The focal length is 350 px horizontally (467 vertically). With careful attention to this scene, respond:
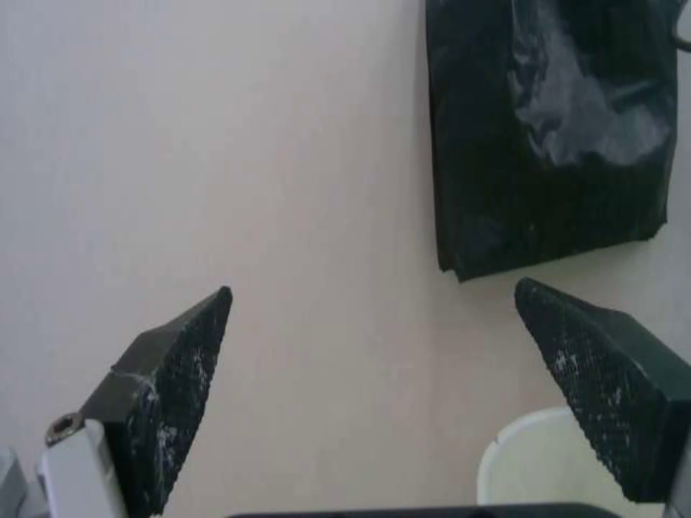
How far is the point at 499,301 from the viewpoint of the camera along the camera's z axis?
1.518 ft

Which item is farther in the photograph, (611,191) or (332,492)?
(332,492)

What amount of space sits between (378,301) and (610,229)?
28.3 cm

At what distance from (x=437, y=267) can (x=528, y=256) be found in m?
0.108

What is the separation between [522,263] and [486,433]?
0.682ft

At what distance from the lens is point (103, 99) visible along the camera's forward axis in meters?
0.404

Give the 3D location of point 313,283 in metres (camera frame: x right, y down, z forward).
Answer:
(-0.041, 0.020, 0.461)

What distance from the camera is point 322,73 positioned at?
40.3 cm

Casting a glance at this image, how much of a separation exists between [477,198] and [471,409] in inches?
9.29

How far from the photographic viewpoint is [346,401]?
50.3cm

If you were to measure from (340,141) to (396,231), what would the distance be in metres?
0.108

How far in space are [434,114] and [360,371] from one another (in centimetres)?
27.0

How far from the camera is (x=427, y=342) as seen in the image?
480 millimetres

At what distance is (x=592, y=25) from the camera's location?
356 millimetres

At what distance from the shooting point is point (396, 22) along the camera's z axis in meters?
0.392

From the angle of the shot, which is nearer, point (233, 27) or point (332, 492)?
point (233, 27)

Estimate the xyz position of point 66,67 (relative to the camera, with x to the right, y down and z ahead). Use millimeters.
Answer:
(-317, -166, 395)

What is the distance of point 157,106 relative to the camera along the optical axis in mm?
406

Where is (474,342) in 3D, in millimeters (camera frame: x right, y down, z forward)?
(177, 82, 479)

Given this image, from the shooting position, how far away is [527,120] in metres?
0.378
